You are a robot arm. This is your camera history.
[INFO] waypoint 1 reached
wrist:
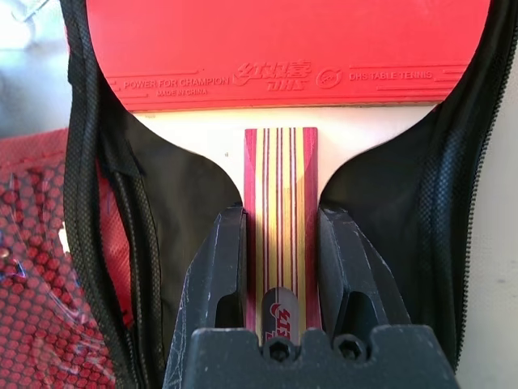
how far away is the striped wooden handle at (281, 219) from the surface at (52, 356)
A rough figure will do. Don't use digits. one hundred five millimetres
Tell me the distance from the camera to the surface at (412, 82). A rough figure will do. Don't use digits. one hundred four millimetres
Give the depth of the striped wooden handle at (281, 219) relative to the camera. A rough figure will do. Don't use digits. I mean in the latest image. one hundred seven millimetres
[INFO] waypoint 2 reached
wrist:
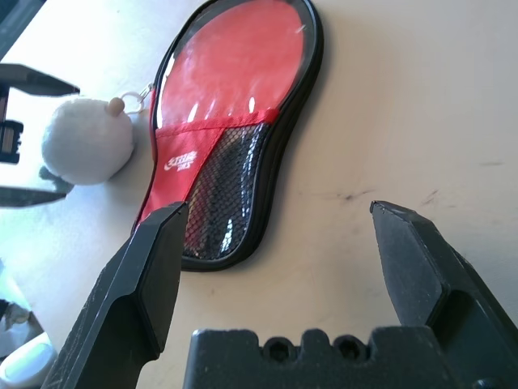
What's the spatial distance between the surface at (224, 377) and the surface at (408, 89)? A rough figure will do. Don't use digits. two hundred twenty-eight millimetres
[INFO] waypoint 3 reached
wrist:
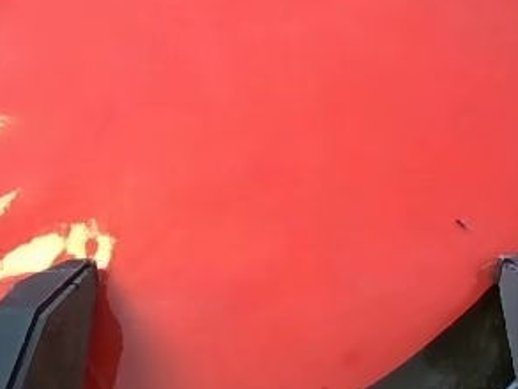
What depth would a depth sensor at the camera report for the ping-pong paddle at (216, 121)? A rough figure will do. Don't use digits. one hundred thirty-nine millimetres
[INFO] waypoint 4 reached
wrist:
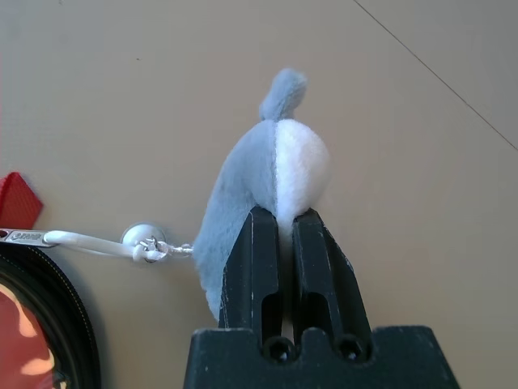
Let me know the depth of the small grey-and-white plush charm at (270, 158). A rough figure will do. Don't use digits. one hundred nineteen millimetres
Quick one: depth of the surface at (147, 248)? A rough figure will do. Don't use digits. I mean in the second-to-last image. one hundred twenty-nine millimetres
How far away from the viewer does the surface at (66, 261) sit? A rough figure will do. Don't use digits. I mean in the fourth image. one hundred forty-five millimetres
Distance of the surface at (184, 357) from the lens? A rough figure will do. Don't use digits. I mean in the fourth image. one hundred fifty millimetres
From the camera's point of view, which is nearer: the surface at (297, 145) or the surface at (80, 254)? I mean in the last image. the surface at (297, 145)
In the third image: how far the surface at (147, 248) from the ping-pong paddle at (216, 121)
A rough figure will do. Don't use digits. twenty-nine millimetres
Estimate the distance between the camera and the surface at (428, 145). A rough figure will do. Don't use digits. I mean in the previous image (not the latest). one hundred thirty-six millimetres
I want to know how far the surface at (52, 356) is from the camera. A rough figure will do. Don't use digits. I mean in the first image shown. one hundred twenty-three millimetres
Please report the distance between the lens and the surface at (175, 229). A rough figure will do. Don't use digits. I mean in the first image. one hundred twenty-three millimetres
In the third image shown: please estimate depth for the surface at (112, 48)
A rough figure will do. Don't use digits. one hundred forty-five millimetres
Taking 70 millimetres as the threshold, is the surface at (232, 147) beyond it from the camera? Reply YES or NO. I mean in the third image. YES
